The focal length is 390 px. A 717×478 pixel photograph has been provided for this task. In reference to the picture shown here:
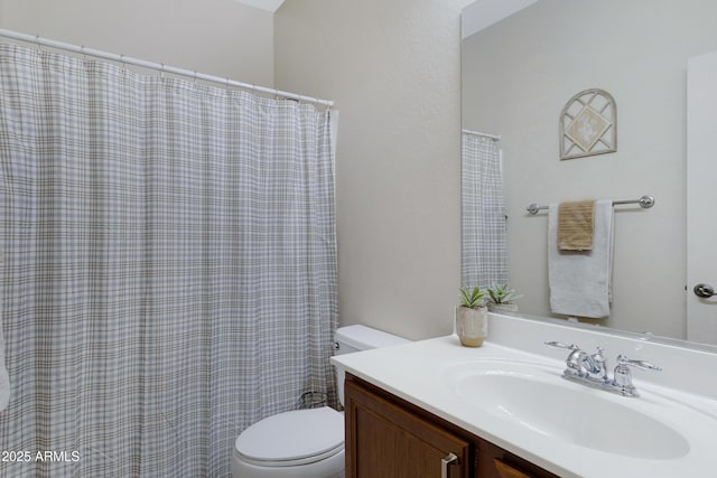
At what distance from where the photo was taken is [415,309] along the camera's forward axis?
5.22 ft

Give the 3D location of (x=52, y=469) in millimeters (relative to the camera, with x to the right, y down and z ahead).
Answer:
(-1113, 838, 1403)

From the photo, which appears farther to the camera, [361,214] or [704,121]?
[361,214]

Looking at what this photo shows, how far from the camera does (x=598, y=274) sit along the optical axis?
1.07 meters

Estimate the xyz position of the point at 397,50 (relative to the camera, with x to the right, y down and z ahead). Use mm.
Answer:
(165, -805, 1653)

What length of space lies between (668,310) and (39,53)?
2089 millimetres

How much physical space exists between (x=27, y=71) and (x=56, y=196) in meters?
0.43

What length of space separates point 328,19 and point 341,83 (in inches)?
15.9

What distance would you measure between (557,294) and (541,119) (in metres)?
0.54

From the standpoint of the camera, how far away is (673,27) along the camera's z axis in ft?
3.02

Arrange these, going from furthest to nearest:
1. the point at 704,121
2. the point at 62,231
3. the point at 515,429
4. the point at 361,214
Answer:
the point at 361,214 > the point at 62,231 > the point at 704,121 > the point at 515,429

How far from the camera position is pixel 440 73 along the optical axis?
1.46 metres

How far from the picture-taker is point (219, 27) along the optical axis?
2.47m

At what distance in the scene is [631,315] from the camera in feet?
3.26

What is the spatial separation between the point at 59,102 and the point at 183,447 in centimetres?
144

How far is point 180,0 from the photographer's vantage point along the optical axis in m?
2.34

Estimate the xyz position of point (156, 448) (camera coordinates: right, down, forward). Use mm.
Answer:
(-831, 861, 1588)

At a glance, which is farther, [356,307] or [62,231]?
[356,307]

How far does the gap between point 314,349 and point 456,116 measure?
1.30m

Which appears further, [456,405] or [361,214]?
[361,214]

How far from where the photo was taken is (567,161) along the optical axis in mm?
1130

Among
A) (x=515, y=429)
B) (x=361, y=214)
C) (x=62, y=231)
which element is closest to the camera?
(x=515, y=429)

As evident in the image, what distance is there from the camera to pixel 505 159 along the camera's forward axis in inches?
51.4
